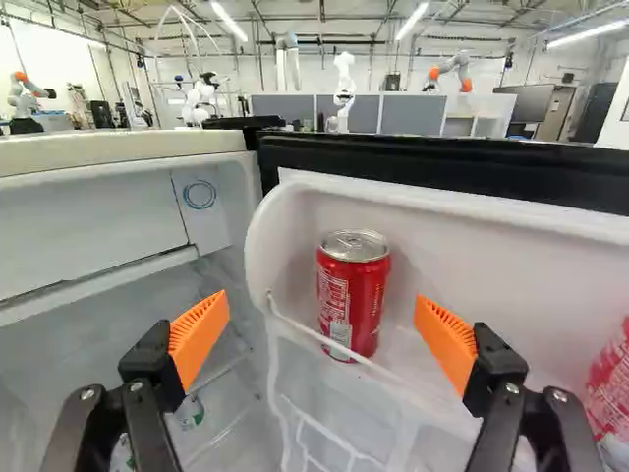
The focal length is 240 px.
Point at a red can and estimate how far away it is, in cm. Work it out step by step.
Pixel: (354, 294)
Edge pixels: (317, 294), (383, 294)
Apparent size = 383 − 317 = 66 px
Physical size ≈ 5.0 cm
Depth = focal length × physical size / apparent size = 240 × 5.0 / 66 = 18.2 cm
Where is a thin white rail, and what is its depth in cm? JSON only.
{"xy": [335, 343], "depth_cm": 18.5}
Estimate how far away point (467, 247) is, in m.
0.162
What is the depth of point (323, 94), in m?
2.918
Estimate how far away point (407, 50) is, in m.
7.006
